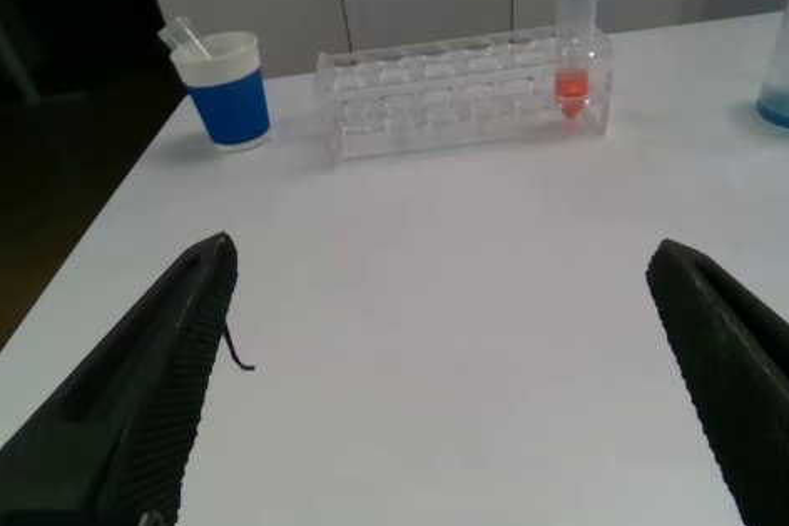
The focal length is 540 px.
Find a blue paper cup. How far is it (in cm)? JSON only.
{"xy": [221, 77], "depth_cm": 46.3}
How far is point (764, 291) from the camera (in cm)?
30.0
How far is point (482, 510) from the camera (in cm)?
22.7
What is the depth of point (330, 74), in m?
0.449
